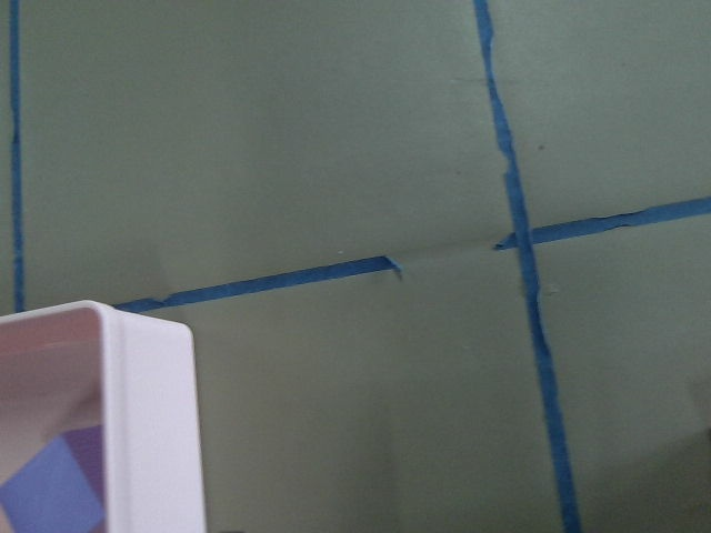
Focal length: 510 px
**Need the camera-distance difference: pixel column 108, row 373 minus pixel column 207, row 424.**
-9.3 cm

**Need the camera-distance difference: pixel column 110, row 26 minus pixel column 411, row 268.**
8.8 cm

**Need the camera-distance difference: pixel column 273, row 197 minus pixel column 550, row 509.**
7.0 cm

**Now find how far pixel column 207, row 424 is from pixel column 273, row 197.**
17.3 cm

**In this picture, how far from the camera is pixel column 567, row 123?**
34.2 cm

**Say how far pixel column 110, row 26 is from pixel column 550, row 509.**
50.2 cm

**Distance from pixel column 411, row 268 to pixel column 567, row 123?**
14.1 cm

